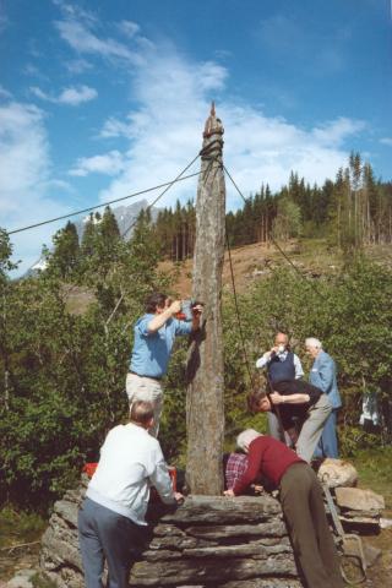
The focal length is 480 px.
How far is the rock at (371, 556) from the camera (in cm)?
636.7
